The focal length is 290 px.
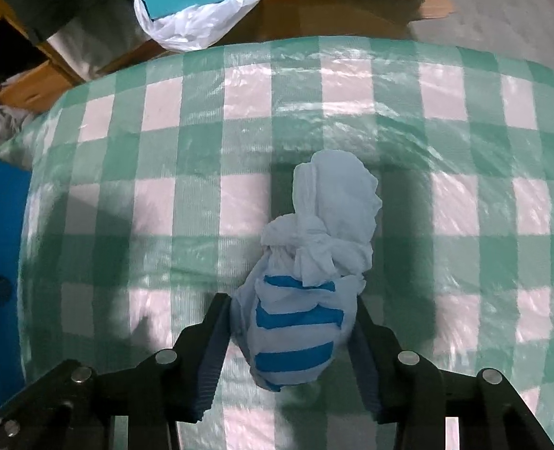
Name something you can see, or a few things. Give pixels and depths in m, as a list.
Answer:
- green-and-white checked cloth (513, 149): 0.134 m

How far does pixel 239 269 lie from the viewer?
15.7cm

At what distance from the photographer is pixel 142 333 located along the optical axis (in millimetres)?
157

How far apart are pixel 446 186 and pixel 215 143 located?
0.443ft

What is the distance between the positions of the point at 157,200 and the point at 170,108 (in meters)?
0.061

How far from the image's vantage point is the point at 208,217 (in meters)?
0.164

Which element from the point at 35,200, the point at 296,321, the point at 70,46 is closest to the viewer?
the point at 296,321

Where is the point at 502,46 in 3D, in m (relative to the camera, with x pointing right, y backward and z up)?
(0.618, -0.516, 0.499)

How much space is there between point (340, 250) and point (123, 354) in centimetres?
15.2

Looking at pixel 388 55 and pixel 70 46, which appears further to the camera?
pixel 70 46

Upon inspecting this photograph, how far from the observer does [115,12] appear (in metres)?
0.460

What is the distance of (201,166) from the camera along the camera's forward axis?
167 millimetres

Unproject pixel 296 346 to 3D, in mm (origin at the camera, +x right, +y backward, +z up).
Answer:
(6, -86, -38)

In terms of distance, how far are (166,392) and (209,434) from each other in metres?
0.112

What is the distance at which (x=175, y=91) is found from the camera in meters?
0.172

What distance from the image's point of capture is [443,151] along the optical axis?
144 mm

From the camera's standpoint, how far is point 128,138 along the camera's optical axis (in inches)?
6.92

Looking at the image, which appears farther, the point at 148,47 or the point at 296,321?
the point at 148,47
